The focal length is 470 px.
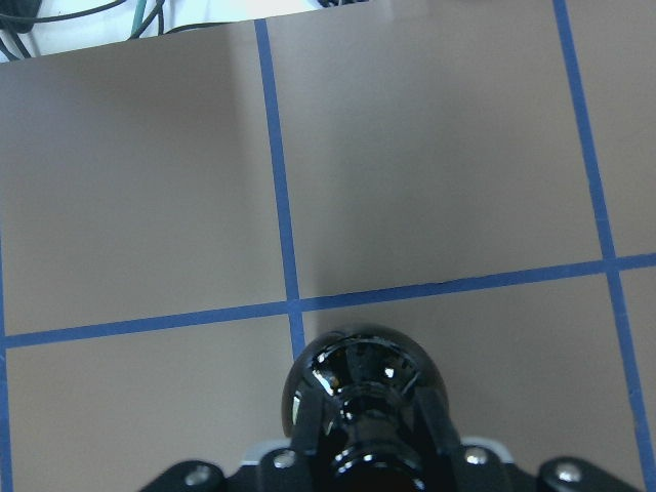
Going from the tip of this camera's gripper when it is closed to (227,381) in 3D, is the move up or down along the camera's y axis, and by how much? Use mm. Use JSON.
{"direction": "down", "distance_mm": 47}

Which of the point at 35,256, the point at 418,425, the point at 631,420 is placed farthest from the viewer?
the point at 35,256

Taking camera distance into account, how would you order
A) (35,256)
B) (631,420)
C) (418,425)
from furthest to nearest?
1. (35,256)
2. (631,420)
3. (418,425)

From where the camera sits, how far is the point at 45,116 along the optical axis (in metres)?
0.400

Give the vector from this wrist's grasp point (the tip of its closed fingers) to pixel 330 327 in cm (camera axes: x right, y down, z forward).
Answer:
(-1.3, 0.5, 20.4)

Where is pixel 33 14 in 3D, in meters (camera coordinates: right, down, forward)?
(-0.303, -0.234, 0.477)

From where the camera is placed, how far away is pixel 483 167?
0.370 m

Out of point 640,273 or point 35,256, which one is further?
point 35,256

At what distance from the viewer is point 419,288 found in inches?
14.31

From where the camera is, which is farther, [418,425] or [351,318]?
[351,318]

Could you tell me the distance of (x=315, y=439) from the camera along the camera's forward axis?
12.5 cm

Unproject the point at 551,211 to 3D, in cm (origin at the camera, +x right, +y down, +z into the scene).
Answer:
(16.8, -2.6, 36.3)

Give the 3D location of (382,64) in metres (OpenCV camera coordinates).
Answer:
(0.041, -0.147, 0.385)

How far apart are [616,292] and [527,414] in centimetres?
11.3

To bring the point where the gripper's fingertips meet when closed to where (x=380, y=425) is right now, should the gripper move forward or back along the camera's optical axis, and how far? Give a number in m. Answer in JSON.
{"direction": "back", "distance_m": 0.022}

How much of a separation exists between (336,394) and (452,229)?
222 mm

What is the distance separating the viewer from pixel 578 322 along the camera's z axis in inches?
13.91

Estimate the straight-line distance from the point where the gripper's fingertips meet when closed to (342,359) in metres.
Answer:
0.036

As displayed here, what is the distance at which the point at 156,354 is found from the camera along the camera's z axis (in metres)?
0.372

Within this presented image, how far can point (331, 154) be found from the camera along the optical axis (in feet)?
1.246

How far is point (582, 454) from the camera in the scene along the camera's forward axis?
0.343 m

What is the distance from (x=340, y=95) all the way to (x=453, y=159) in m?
0.104

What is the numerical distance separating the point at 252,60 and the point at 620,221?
31.7 centimetres

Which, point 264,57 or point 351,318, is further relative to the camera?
point 264,57

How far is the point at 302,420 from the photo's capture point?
0.135m

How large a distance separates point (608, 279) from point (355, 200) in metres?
0.200

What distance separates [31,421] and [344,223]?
0.293 metres
